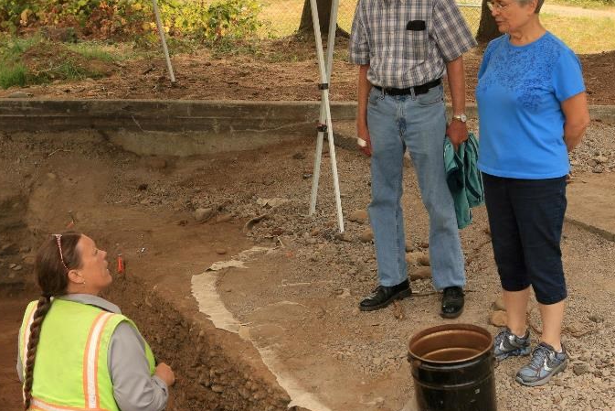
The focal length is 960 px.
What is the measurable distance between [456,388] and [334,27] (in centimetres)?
345

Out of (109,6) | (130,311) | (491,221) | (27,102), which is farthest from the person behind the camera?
(109,6)

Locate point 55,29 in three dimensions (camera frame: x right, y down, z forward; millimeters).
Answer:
(-3808, -2652, 14667)

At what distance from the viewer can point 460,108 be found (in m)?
5.24

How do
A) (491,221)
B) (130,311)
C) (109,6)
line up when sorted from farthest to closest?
(109,6) > (130,311) > (491,221)

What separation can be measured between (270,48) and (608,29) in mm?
9455

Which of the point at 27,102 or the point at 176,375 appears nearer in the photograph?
the point at 176,375

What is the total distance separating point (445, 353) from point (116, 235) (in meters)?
4.29

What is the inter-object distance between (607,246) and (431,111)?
6.46 ft

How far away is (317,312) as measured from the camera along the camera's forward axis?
606 centimetres

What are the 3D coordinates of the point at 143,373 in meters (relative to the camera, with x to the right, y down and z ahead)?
(-0.60, 0.62, 3.59)

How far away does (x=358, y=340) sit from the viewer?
5.59m

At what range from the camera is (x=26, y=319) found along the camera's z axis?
3.74 m

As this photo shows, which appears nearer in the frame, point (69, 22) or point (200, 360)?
point (200, 360)

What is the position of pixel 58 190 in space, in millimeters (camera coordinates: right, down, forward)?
(-2454, -145, 9621)

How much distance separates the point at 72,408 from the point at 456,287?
2.74m

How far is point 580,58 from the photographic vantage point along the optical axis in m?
12.1

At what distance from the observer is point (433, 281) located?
5748 millimetres

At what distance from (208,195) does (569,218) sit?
3.50m

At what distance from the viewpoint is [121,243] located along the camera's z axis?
801 centimetres

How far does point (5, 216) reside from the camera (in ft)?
32.1

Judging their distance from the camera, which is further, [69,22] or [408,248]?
[69,22]

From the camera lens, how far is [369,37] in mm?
5425
